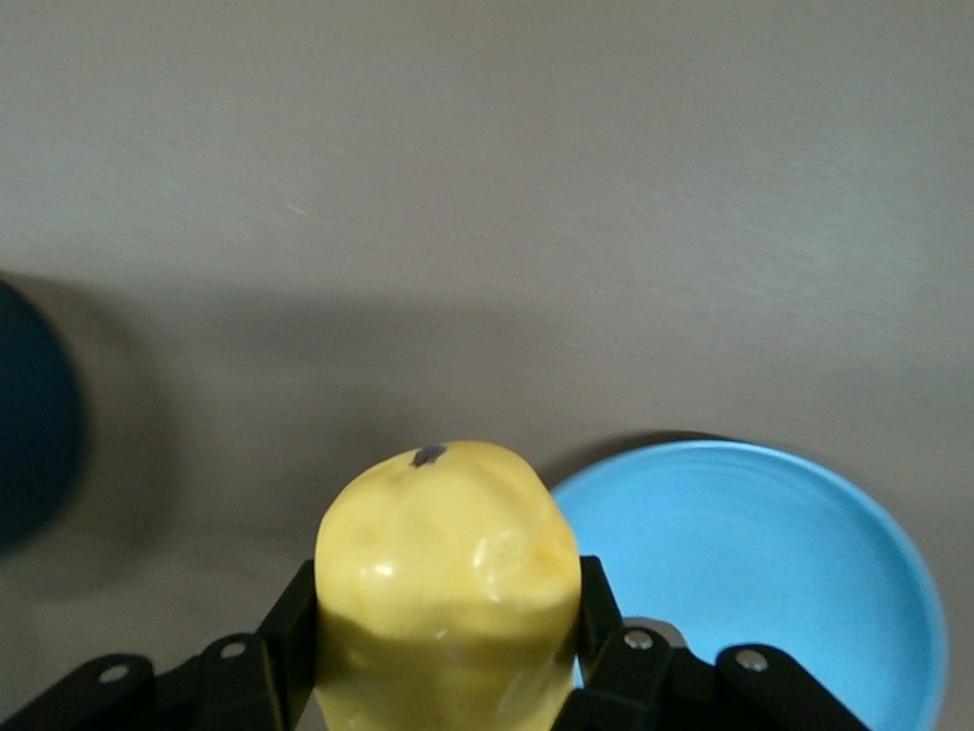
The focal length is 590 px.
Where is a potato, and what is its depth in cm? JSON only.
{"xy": [446, 588], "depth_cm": 12.1}
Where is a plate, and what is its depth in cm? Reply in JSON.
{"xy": [776, 579], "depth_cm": 26.2}
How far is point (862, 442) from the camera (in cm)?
26.1
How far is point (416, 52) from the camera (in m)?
0.26
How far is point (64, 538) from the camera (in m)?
0.31
